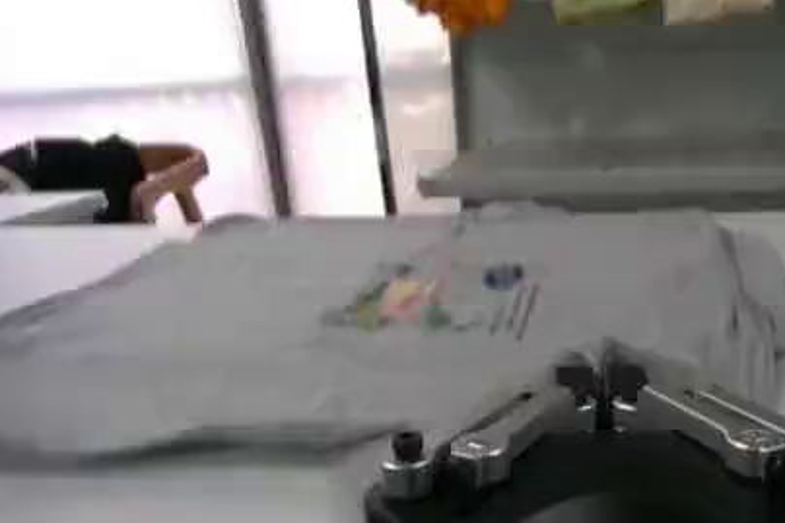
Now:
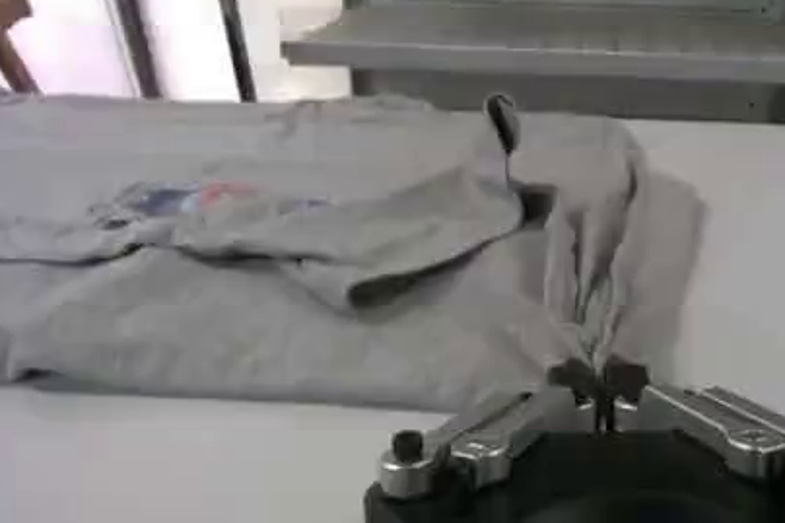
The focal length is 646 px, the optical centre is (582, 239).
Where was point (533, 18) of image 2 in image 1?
[619, 148]
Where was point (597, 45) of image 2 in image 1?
[678, 166]
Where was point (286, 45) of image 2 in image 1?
[422, 181]
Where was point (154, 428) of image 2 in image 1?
[475, 378]
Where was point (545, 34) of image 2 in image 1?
[631, 159]
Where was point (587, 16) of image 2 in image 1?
[665, 143]
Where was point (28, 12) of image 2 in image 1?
[205, 171]
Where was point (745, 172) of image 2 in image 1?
out of view
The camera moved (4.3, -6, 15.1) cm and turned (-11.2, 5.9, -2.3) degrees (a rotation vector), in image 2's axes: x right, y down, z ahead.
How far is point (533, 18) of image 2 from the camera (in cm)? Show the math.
Match in image 1: (619, 148)
Lens distortion: small
Without the rotation = (619, 148) rotated by (11.2, -5.9, 2.3) degrees = (559, 14)
Shift in x = 559 - 533 = 26 px
Pixels from centre = 559 - 582 = -23 px
Depth = (focal length * move right - pixels from centre * move ahead) / shift = (646 * 4.3 - (-23) * 15.1) / 26 = (2777.8 - (-347.3)) / 26 = 3125.1 / 26 = 120.2 cm
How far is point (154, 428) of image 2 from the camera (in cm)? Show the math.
Match in image 1: (475, 378)
Lens distortion: small
Without the rotation = (475, 378) rotated by (11.2, -5.9, 2.3) degrees = (405, 246)
Shift in x = 405 - 154 = 251 px
Pixels from centre = 405 - 582 = -177 px
Depth = (focal length * move right - pixels from centre * move ahead) / shift = (646 * 4.3 - (-177) * 15.1) / 251 = (2777.8 - (-2672.7)) / 251 = 5450.5 / 251 = 21.7 cm
